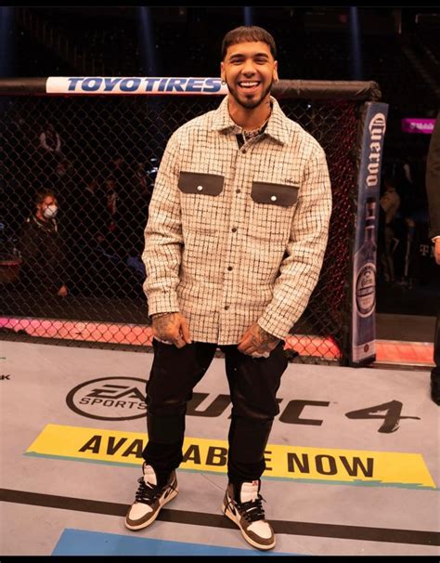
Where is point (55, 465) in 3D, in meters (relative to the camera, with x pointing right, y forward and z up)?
(-0.60, 2.14, -0.67)

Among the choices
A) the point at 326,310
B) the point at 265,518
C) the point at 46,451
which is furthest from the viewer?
the point at 326,310

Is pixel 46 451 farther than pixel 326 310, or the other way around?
pixel 326 310

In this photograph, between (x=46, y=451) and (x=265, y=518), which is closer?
(x=265, y=518)

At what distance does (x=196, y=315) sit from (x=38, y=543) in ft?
2.69

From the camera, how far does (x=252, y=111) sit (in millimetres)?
1587

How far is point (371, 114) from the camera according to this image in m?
2.96

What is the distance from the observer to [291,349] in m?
3.30

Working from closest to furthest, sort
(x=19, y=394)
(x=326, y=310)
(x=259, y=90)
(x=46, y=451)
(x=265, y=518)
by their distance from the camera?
(x=259, y=90) → (x=265, y=518) → (x=46, y=451) → (x=19, y=394) → (x=326, y=310)

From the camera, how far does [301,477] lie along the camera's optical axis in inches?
83.3

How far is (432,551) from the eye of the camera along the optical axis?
1767mm

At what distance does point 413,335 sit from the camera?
402cm

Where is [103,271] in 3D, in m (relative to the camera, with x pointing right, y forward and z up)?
(-1.04, 5.25, 0.09)

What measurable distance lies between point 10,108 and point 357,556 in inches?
228

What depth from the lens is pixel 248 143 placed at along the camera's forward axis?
1.60 metres

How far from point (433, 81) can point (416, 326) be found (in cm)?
1069

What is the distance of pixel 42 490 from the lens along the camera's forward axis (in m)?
1.99

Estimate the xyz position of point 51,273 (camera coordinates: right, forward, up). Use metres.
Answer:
(-1.34, 4.70, 0.06)

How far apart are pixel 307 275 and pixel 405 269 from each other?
465cm

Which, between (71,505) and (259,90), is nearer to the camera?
(259,90)

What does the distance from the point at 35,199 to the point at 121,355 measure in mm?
2529

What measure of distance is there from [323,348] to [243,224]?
195 cm

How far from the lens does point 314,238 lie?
1.61 m
